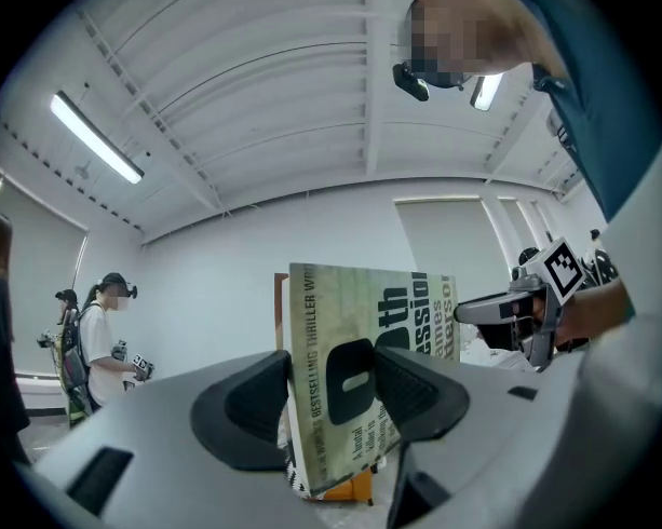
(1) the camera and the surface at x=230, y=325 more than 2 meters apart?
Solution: nope
